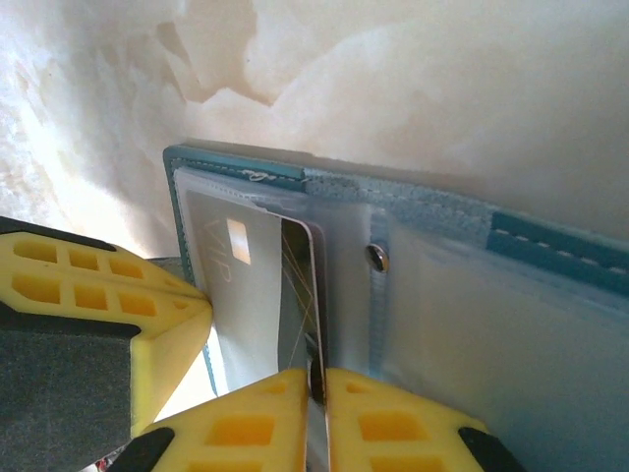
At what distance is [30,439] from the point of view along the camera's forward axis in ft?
0.28

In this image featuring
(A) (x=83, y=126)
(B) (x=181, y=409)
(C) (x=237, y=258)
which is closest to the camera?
(C) (x=237, y=258)

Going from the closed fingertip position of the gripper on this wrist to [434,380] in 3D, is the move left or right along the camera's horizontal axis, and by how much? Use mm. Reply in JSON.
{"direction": "right", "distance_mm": 24}

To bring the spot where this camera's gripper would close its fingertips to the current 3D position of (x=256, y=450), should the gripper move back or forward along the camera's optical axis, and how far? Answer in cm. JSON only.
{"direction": "back", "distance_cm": 3.5}

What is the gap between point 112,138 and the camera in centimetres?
14.7

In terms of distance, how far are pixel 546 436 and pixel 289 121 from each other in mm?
80

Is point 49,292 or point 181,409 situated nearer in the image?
point 49,292

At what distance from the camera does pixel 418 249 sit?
0.07 m

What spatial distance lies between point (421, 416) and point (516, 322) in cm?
2.3

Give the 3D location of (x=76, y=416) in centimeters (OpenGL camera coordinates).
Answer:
(-5.6, -4.2, -9.0)

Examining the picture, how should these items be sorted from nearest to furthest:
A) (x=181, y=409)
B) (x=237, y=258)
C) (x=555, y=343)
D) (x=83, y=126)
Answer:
(x=555, y=343) → (x=237, y=258) → (x=83, y=126) → (x=181, y=409)

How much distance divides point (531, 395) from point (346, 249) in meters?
0.04

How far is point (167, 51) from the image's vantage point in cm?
10.7

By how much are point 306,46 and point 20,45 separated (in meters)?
0.17

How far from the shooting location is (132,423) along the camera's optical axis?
4.00 inches

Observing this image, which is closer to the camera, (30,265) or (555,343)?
(555,343)

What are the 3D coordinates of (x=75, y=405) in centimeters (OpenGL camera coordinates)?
(-5.6, -3.9, -8.9)

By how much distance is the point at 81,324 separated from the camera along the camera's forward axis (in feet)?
0.28

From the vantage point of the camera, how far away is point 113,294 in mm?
102

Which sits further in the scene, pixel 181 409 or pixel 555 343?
pixel 181 409

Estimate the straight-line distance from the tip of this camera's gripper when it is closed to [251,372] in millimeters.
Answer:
38

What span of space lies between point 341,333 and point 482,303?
0.04 metres

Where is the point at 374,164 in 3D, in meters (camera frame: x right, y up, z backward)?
(0.012, 0.015, -0.077)

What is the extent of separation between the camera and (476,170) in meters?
0.07

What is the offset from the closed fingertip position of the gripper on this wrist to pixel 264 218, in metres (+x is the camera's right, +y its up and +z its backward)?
(-0.013, 0.041, -0.001)

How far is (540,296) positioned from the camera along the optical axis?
6.1cm
